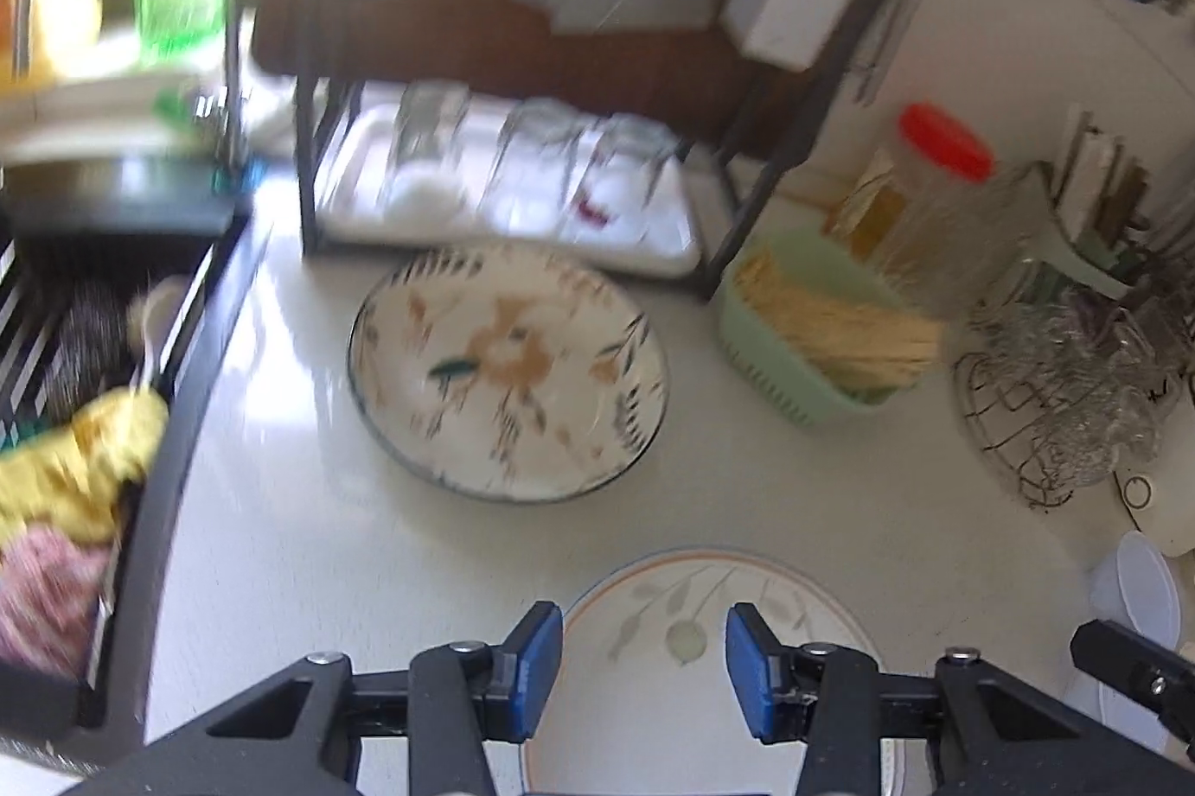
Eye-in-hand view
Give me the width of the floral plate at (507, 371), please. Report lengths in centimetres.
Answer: 18.5 centimetres.
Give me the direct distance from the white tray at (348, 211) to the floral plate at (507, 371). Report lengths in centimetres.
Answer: 17.1 centimetres.
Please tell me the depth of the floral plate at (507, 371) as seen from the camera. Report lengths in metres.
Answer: 0.383 metres.
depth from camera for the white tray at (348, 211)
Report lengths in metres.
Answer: 0.392 metres.
